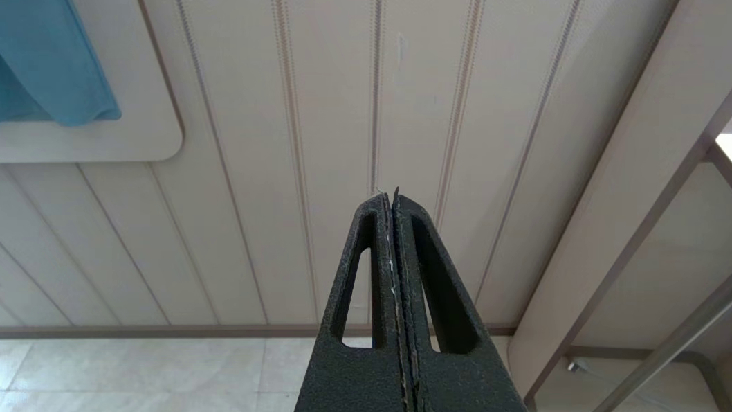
closest to cam between pixel column 140, row 190 and pixel column 694, row 378? Tell me briefly.
=> Pixel column 140, row 190 is closer to the camera.
closest to cam between pixel column 542, row 32 and pixel column 38, row 322? Tell me briefly.
=> Pixel column 542, row 32 is closer to the camera.
Tell me the distance from the camera to pixel column 316, row 95. Tell me briefly.
=> 664 mm or so.
